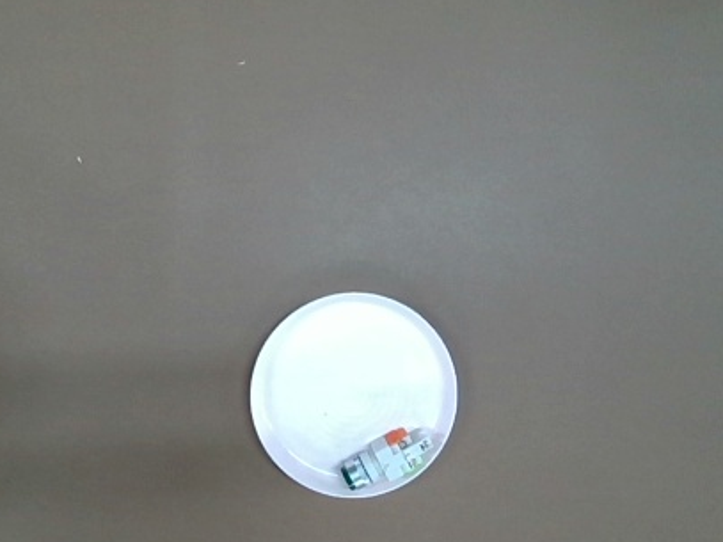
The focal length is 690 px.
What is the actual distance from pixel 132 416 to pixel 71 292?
12.5 centimetres

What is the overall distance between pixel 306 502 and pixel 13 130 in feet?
1.402

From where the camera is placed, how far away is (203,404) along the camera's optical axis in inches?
24.08

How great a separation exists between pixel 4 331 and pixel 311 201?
0.302 m

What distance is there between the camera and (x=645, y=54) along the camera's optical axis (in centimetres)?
65.3

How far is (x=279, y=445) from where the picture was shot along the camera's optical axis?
610mm

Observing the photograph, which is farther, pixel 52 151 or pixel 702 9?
pixel 702 9

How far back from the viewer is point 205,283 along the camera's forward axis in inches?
24.13

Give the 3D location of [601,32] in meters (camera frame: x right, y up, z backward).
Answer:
(0.213, 0.212, -0.649)

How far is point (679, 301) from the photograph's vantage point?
65.5cm

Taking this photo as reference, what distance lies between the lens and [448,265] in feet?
2.081

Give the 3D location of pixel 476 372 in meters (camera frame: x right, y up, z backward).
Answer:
(0.105, -0.093, -0.636)

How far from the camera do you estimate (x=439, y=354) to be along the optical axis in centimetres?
62.3

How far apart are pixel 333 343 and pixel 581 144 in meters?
0.288

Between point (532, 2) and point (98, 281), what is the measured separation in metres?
0.461

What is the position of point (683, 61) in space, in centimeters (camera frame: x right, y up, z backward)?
(28.8, 18.7, -65.6)

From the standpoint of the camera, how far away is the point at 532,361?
0.641m

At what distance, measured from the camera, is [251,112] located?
2.026ft

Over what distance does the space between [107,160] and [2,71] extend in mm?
121

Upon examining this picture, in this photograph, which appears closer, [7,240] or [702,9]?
[7,240]
